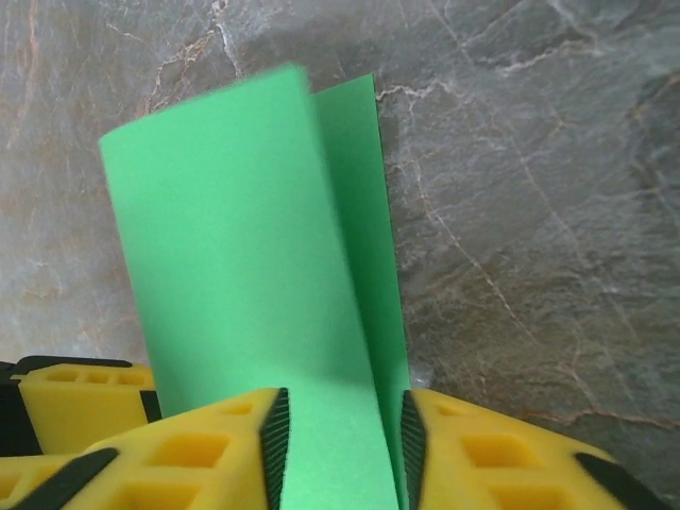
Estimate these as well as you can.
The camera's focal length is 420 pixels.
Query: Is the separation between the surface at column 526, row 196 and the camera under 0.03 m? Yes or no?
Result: no
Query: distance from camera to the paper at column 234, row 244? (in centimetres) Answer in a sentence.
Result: The range from the camera to the paper at column 234, row 244 is 10.5 cm.
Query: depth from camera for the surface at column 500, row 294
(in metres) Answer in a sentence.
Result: The z-distance from the camera to the surface at column 500, row 294 is 0.080 m.
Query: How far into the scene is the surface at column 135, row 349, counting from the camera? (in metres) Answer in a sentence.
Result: The range from the camera to the surface at column 135, row 349 is 0.199 m.
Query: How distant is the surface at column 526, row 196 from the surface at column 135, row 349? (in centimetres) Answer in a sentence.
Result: The direct distance between the surface at column 135, row 349 and the surface at column 526, row 196 works out to 19.2 cm.
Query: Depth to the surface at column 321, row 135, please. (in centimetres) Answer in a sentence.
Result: Relative to the camera, the surface at column 321, row 135 sits at a depth of 9.9 cm.
